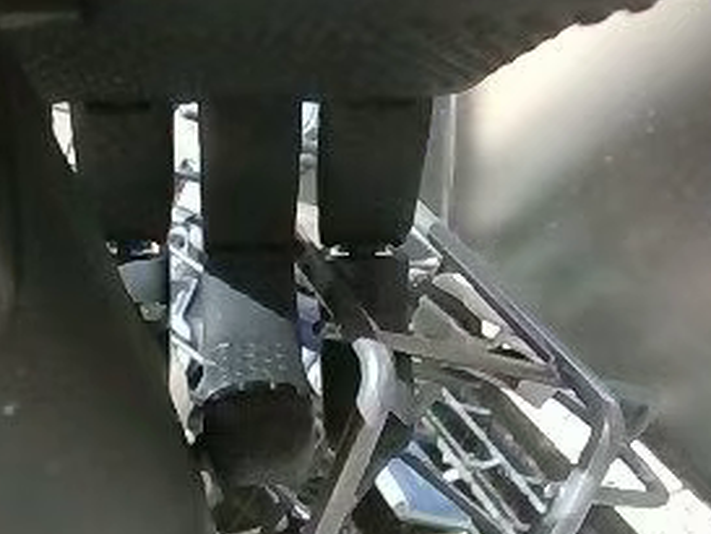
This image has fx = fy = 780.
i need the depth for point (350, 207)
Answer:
roughly 0.135 metres
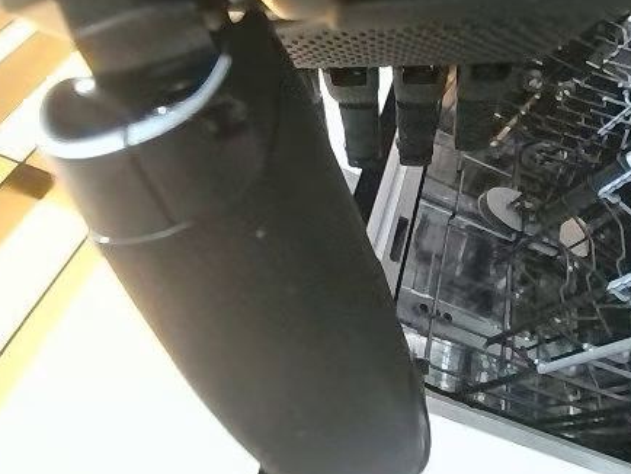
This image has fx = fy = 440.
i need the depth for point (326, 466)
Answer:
roughly 0.084 metres
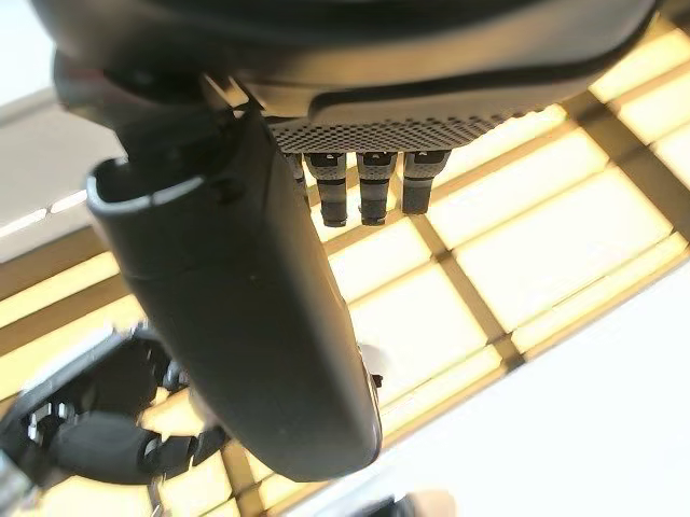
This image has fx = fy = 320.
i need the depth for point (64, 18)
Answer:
roughly 0.037 metres
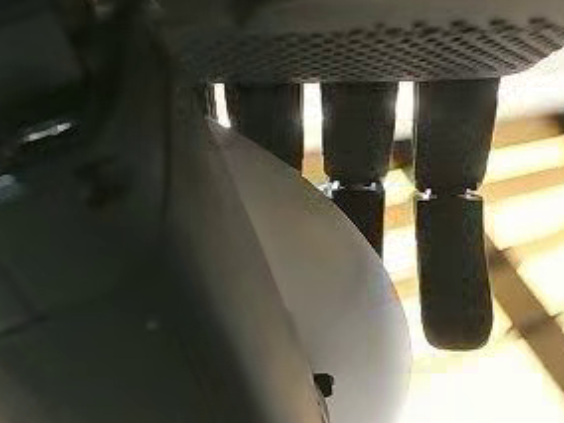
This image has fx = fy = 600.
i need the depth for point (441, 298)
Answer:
roughly 0.150 metres
